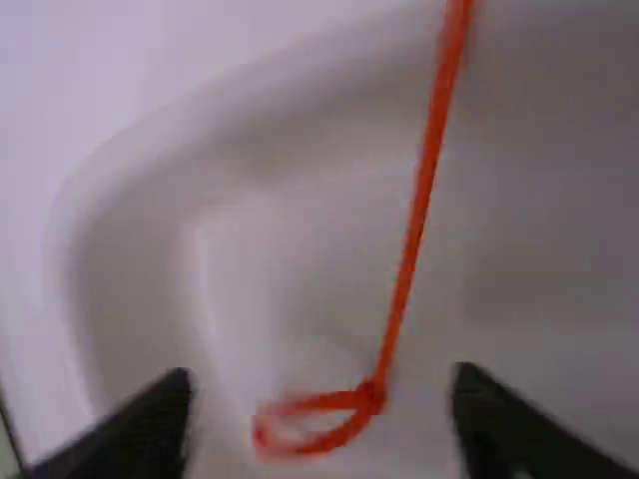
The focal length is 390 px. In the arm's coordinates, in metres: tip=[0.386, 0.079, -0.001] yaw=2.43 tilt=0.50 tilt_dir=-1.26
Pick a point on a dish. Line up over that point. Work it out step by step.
Dish: pixel (129, 220)
Going straight down, the gripper lands at: (369, 332)
Offset right in the image ≈ -0.071 m
Offset up in the image ≈ 0.036 m
Image right, in the arm's axes = (cos(yaw), sin(yaw)) = (cos(2.43), sin(2.43)) = (-0.757, 0.653)
Image up, in the arm's axes = (-sin(yaw), cos(yaw)) = (-0.653, -0.757)
Move = offset right × image right + offset up × image up = -0.071 × (-0.757, 0.653) + 0.036 × (-0.653, -0.757) = (0.030, -0.074) m
New position = tip + move = (0.386, 0.079) + (0.030, -0.074) = (0.416, 0.005) m
Length of the move = √(0.030² + (-0.074)²) = 0.080 m
Lined up before moving (within 0.02 m)? 0.080 ≥ 0.02, so no
